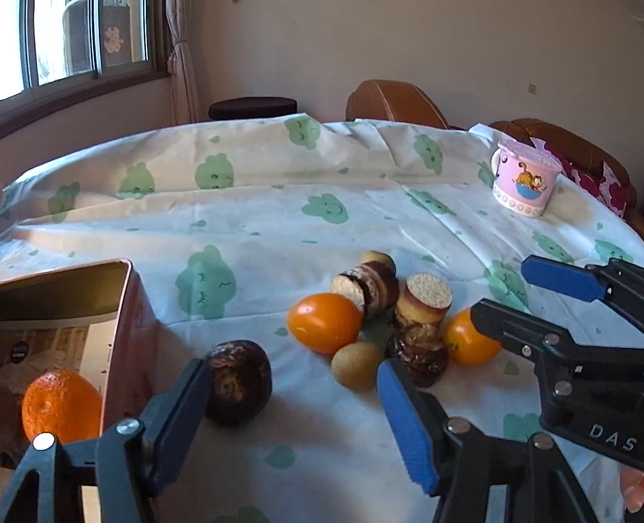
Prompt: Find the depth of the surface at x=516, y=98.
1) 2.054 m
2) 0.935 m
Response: 1

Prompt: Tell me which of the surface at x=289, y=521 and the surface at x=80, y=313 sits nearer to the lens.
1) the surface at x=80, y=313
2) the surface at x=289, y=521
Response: 2

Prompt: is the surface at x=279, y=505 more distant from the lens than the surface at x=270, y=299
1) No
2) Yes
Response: 1

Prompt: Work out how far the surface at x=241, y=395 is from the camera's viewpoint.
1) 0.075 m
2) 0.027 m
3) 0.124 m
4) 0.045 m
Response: 3

